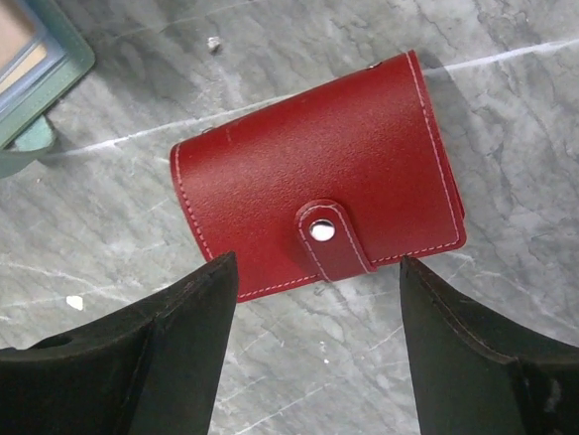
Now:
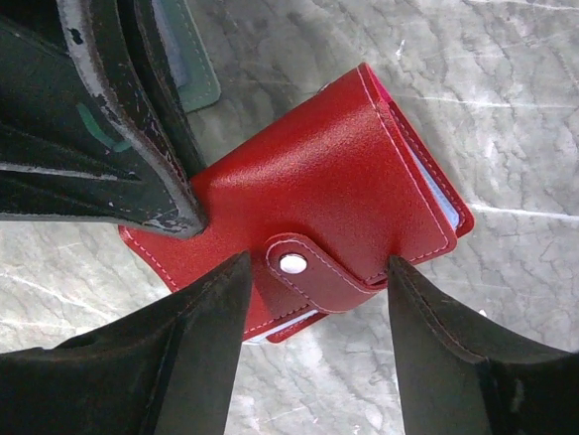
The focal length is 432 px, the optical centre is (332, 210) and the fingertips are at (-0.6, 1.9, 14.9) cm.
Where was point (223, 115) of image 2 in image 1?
[106, 75]
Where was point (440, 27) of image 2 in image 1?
out of view
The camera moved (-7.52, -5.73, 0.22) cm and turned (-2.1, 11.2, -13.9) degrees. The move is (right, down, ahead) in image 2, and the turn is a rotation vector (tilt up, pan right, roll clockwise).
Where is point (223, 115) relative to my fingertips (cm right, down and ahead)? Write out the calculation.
In image 1: (106, 75)
Lens distortion: small
Corrected for the turn = (106, 75) rotated by (2.1, -11.2, 13.9) degrees = (30, -30)
Parallax in x = 30 - 223 = -193 px
Pixels from centre = 30 - 332 = -302 px
Depth = (focal length * move right - pixels from centre * move ahead) / parallax = (432 * (-7.52) - (-302) * 0.22) / (-193) = (-3248.64 - (-66.44)) / (-193) = -3182.2 / (-193) = 16.5 cm
Right of the camera = (x - centre x) * depth / focal length = (223 - 332) * 16.5 / 432 = -4.2 cm
Down from the camera = (y - centre y) * depth / focal length = (115 - 210) * 16.5 / 432 = -3.6 cm
Offset = (right, down, depth) - fingertips = (-4.2, -3.6, 16.5) - (-0.6, 1.9, 14.9) = (-3.6, -5.5, 1.6) cm
Between the fingers? no
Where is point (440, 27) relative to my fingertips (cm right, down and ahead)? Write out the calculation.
In image 1: out of view, so can't triangulate
Estimated depth: about 14.9 cm
Right of the camera = (x - centre x) * depth / focal length = (440 - 332) * 14.9 / 432 = 3.7 cm
Down from the camera = (y - centre y) * depth / focal length = (27 - 210) * 14.9 / 432 = -6.3 cm
Offset = (right, down, depth) - fingertips = (3.7, -6.3, 14.9) - (-0.6, 1.9, 14.9) = (4.3, -8.2, 0.0) cm
Between the fingers? no
